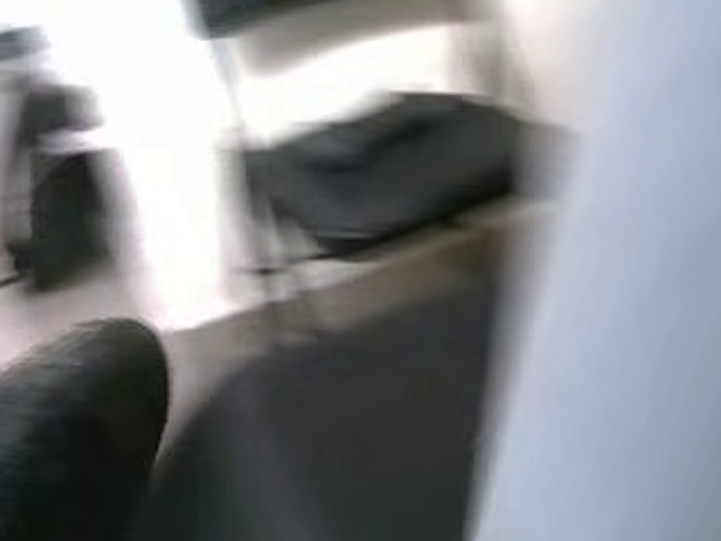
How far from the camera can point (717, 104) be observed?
0.048 metres

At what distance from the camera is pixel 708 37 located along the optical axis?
0.158 ft

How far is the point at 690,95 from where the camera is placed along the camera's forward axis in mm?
49

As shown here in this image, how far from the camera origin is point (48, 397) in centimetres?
7.6

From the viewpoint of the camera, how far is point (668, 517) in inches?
2.26

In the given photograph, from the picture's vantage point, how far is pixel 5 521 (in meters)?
0.066

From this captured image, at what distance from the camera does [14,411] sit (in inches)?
2.90
